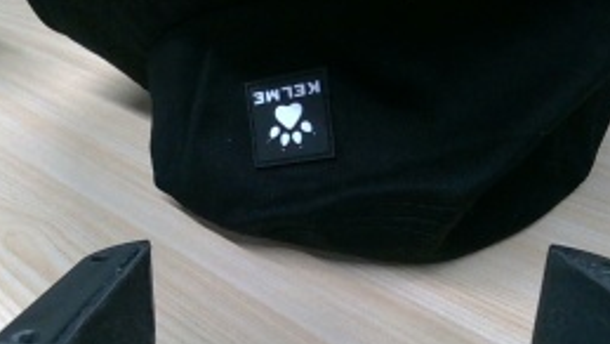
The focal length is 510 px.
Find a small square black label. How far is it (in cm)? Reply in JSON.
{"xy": [288, 97], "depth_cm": 17.9}
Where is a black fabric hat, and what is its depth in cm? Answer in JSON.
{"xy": [387, 86], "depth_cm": 17.1}
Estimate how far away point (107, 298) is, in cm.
7.5
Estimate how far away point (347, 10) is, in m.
0.17
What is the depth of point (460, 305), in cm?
17.2
